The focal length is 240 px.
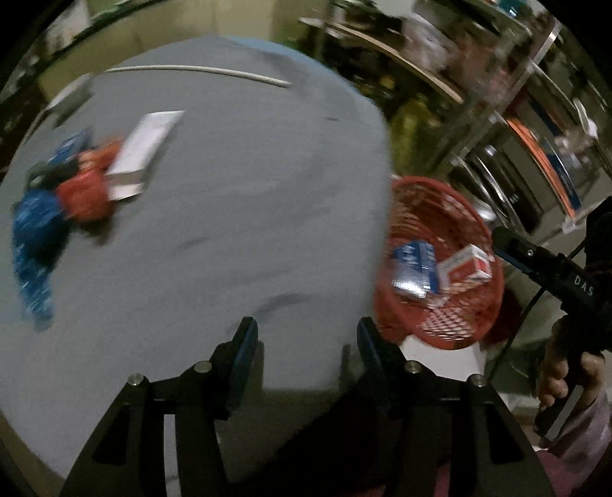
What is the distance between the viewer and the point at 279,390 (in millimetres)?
143

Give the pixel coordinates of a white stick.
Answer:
(199, 68)

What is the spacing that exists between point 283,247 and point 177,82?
32.9cm

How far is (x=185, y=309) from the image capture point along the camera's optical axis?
0.498ft

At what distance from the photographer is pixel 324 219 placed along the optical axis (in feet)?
0.61

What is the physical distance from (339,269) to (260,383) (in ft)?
0.33

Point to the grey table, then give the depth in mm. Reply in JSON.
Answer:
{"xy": [230, 229], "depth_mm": 175}

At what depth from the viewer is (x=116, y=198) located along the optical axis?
0.548 feet

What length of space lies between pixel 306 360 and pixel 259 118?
0.24 metres

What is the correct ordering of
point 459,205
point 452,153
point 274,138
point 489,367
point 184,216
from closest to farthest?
point 184,216, point 274,138, point 459,205, point 452,153, point 489,367

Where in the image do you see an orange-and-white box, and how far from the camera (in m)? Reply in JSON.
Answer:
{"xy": [465, 270], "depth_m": 0.290}

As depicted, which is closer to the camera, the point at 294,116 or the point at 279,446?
the point at 279,446

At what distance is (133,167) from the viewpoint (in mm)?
163

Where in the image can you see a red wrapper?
(84, 195)

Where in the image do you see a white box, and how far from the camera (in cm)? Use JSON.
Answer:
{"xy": [145, 149], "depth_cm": 17.2}

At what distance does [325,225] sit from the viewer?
185 mm

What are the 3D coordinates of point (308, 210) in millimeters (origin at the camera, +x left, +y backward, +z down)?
(-3, -188, -42)

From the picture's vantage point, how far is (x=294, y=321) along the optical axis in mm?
160

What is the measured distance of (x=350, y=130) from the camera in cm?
22.6

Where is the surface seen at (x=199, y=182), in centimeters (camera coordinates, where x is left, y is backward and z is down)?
(9.4, -18.7, -7.2)

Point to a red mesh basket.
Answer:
(444, 214)

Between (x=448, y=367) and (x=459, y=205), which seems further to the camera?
(x=448, y=367)

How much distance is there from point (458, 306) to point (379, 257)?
0.25 meters
